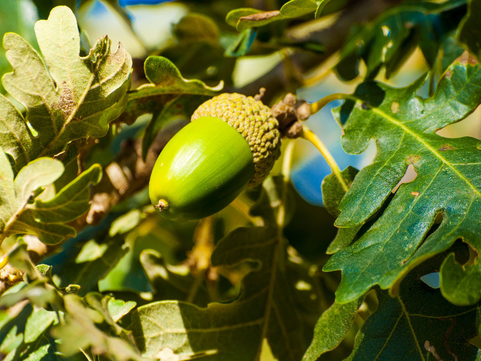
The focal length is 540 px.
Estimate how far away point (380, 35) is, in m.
0.131
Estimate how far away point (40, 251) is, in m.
0.111
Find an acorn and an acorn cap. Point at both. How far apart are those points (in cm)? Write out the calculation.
Acorn: pixel (215, 157), depth ~ 9.8 cm
Acorn cap: pixel (248, 126), depth ~ 10.5 cm
Difference in the image plane ~ 0.9 cm
Depth difference = 10.5 - 9.8 = 0.7 cm
Straight-line distance = sqrt(difference in the image plane**2 + depth difference**2) = sqrt(0.9**2 + 0.7**2) = 1.1 cm
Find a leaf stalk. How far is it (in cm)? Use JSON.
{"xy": [324, 154], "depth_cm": 11.1}
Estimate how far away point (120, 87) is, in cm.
9.7
